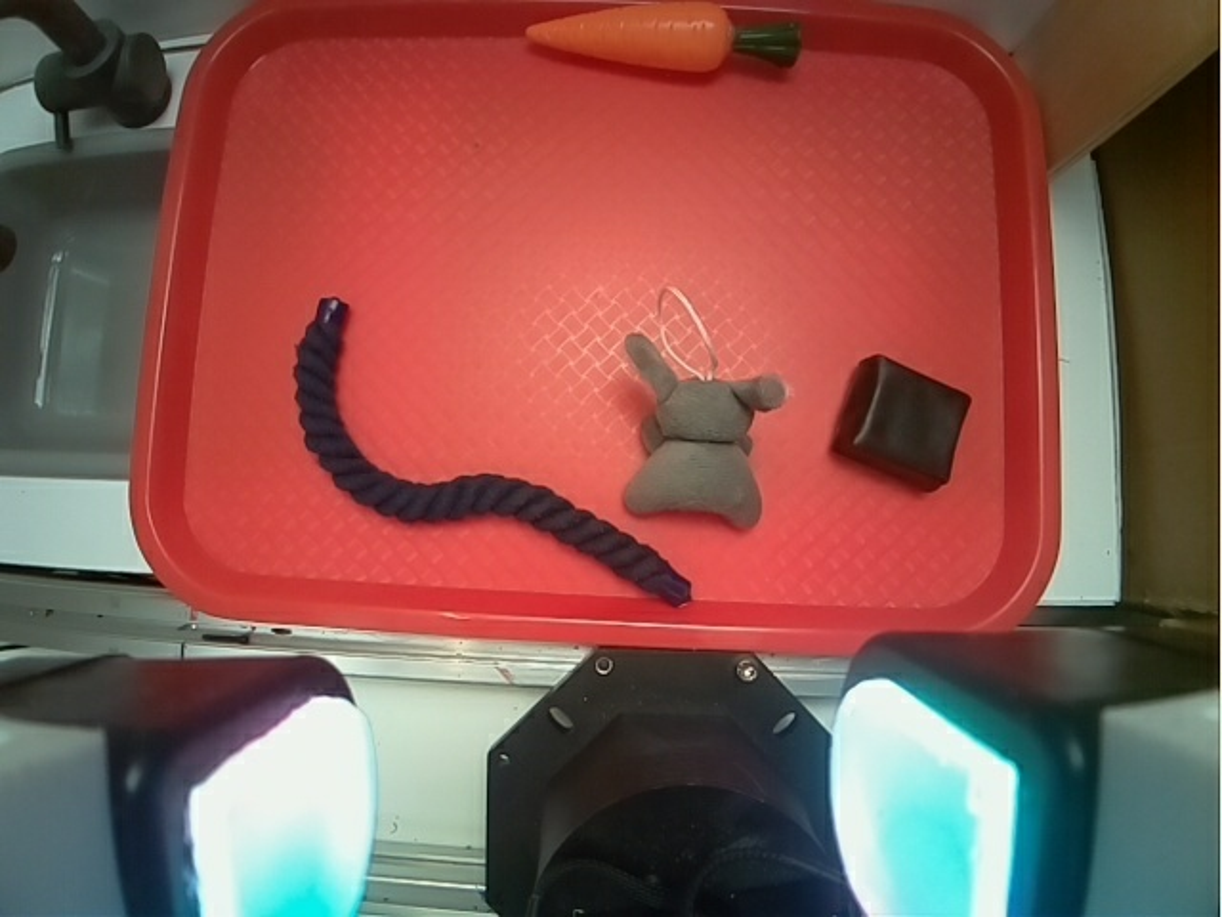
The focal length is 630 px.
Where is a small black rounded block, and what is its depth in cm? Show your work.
Position in the image: (902, 421)
Edges: (847, 399), (955, 447)
Apparent size = √((955 − 847)² + (447 − 399)²) = 118 px
Actual size ≈ 5.1 cm
Distance from the camera = focal length × actual size ÷ apparent size = 630 × 5.1 ÷ 118 = 27.2 cm
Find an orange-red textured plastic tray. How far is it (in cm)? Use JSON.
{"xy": [476, 170], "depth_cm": 29.7}
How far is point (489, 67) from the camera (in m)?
0.301
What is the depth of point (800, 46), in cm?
28.3
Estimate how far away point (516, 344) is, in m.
0.290
